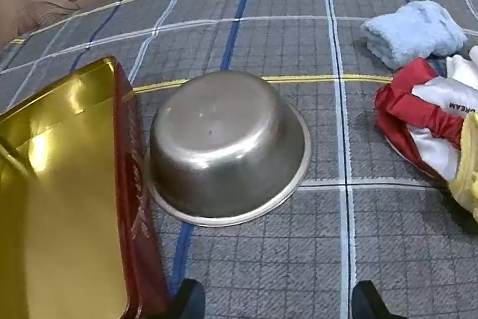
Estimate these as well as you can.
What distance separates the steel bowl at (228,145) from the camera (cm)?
19.0
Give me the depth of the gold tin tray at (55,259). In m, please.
0.204
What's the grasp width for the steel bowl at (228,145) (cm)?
11.1
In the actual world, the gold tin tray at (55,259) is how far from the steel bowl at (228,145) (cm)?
16.3
